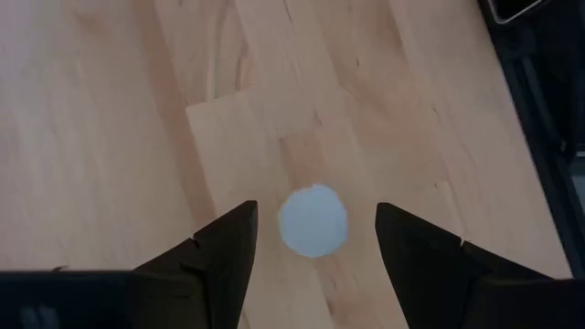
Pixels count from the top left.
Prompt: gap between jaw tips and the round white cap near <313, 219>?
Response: 0.3 in.

